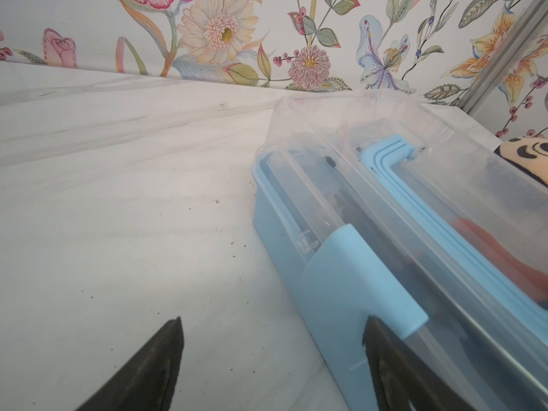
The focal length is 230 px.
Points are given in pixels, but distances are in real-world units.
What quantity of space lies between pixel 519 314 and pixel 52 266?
0.936 feet

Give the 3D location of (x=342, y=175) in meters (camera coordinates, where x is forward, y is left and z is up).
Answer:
(0.139, -0.041, 0.017)

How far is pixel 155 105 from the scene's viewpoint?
353 mm

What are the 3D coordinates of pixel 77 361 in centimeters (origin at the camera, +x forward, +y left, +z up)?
(15.4, 12.7, -9.4)

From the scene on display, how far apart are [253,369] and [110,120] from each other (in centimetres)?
32.9

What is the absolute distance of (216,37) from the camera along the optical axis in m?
0.42

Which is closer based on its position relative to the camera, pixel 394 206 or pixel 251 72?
pixel 394 206

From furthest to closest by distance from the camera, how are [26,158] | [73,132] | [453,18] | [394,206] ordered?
[453,18] → [73,132] → [26,158] → [394,206]

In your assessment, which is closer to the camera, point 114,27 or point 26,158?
point 26,158

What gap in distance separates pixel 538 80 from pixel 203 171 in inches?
29.03

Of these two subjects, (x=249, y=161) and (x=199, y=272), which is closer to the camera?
(x=199, y=272)

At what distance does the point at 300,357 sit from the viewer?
0.18 metres

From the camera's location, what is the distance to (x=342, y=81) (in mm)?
528

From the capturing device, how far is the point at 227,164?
298 mm

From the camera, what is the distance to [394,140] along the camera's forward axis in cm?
15.6

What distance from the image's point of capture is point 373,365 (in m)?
0.09

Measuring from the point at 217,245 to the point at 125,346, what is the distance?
0.311ft

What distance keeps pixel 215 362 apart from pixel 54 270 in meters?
0.14

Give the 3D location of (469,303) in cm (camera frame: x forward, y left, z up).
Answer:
(9.4, -7.8, -3.7)

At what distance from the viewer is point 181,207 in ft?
0.80

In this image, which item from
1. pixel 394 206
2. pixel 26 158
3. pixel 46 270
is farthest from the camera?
pixel 26 158

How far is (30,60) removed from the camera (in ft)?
1.30

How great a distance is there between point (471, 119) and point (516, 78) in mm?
134
